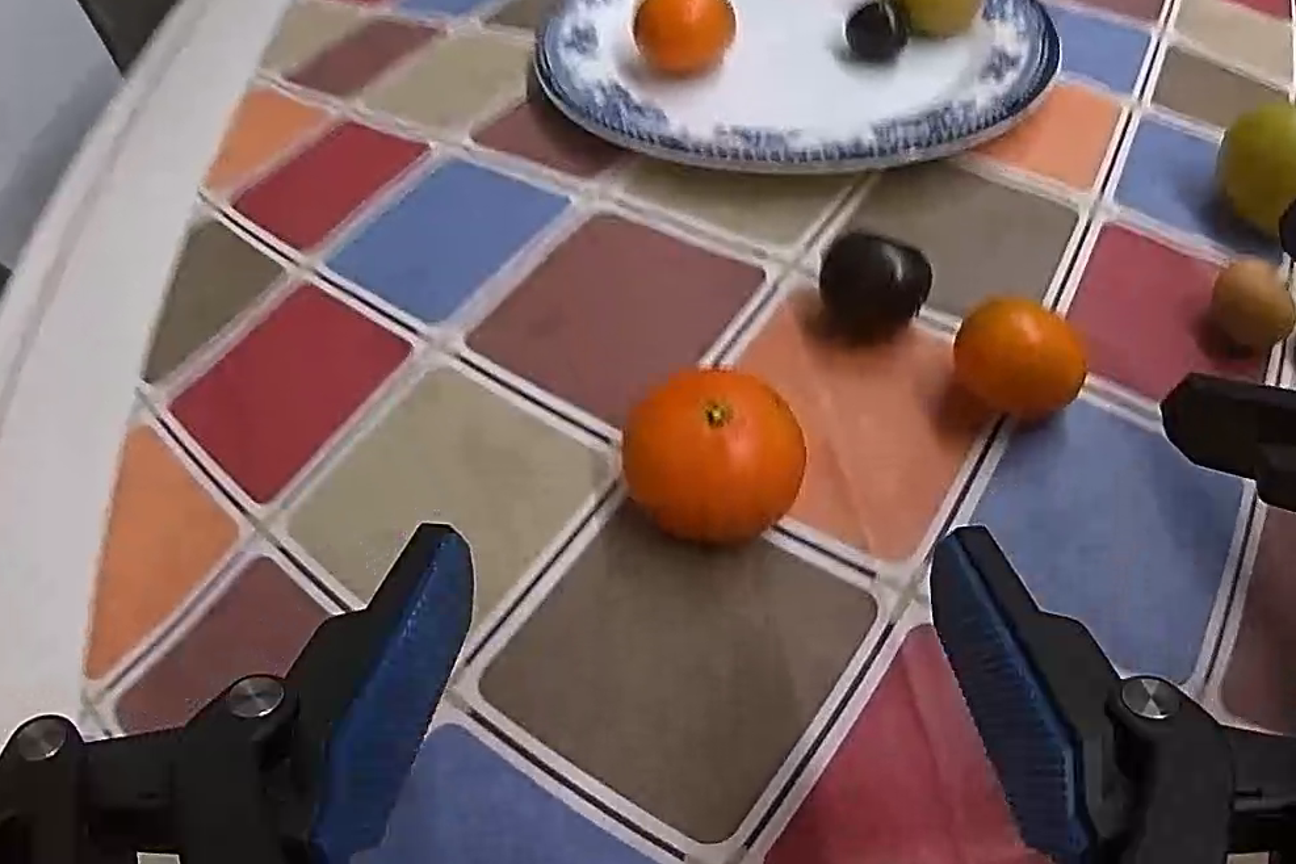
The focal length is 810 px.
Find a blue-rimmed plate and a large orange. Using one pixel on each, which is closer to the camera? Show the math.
Blue-rimmed plate: at (787, 99), depth: about 29.3 cm
Large orange: at (713, 448), depth: about 16.6 cm
Comparison: 16.6 < 29.3
Closer to the camera: large orange
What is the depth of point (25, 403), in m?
0.23
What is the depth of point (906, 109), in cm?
28.1
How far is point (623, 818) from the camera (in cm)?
14.4
